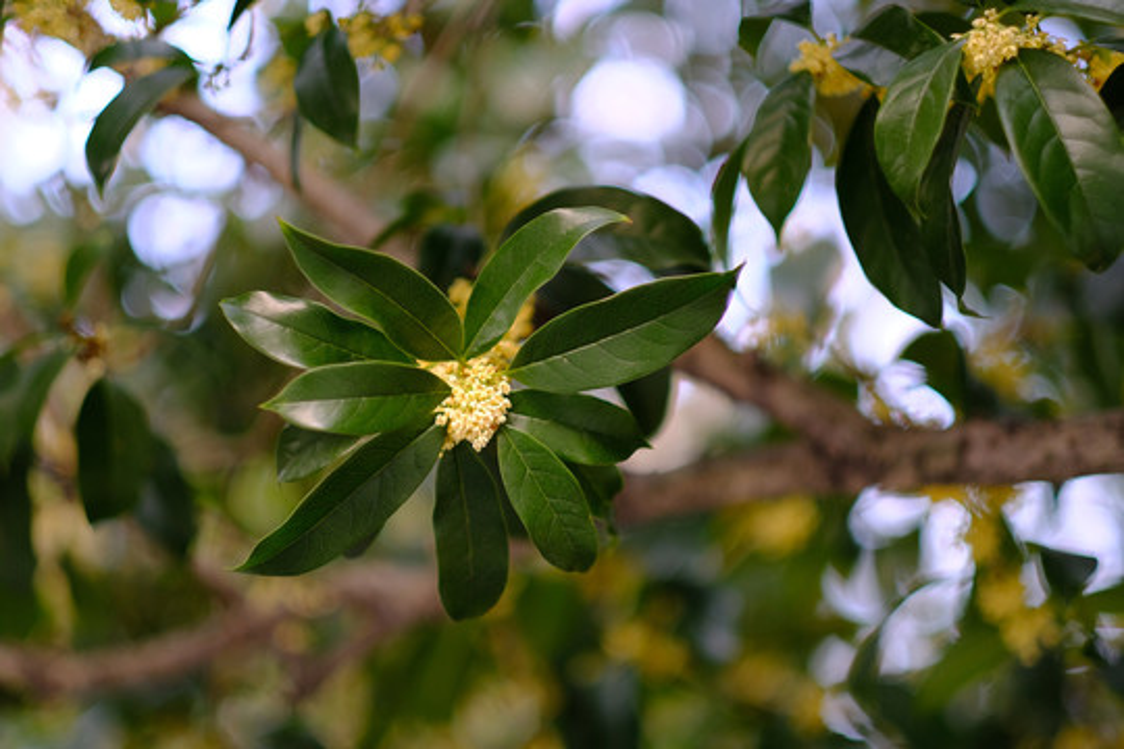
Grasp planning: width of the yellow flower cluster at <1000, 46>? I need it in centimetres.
3.4 cm

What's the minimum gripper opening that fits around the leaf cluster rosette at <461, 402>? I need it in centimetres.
17.7 cm

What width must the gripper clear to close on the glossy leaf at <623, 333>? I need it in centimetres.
3.1 cm

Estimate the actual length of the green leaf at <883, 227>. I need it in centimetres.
9.5 cm

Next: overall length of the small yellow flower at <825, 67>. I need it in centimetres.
3.3 cm

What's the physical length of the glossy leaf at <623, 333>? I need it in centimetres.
9.2 cm

